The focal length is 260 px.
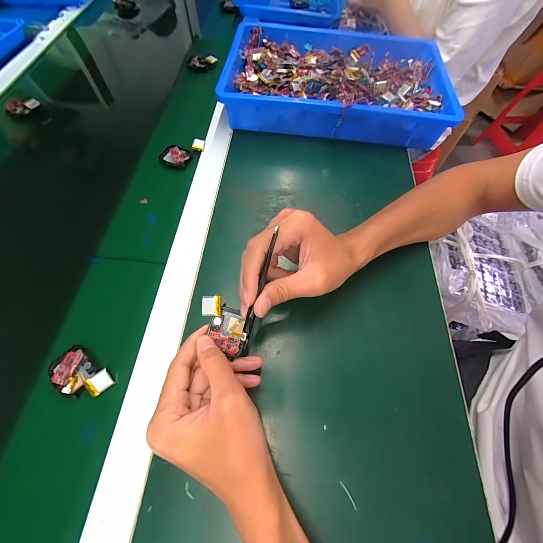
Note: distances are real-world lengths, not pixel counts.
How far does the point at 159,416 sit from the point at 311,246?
0.177 meters

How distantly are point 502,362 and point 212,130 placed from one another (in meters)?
0.583

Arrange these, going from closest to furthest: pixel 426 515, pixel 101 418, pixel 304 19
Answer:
pixel 426 515 → pixel 101 418 → pixel 304 19

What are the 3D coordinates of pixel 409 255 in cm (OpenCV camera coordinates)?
(17.9, -2.1, 33.6)

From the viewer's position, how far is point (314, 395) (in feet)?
0.869

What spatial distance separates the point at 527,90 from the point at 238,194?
67.17 inches

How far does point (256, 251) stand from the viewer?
213 millimetres

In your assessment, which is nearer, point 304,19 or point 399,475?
point 399,475

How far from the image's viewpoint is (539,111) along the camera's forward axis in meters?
1.410

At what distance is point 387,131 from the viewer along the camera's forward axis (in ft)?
1.350

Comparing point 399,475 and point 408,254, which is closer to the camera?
point 399,475

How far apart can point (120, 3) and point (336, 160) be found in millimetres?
713

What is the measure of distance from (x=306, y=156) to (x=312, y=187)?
0.077 m

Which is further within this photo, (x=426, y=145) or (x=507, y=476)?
(x=426, y=145)

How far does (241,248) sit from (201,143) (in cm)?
20.7

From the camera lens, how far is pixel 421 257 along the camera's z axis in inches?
13.24

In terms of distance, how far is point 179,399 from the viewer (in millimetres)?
196

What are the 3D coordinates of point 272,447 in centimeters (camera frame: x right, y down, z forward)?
(0.1, 16.4, 24.0)

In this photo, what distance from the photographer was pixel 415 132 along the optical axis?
1.337 ft

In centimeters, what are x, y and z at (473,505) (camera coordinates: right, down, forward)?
(17.4, 20.1, 22.4)

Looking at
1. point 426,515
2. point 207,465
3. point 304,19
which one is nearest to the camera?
point 207,465

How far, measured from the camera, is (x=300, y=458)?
237mm

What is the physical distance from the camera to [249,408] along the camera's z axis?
19.4 centimetres
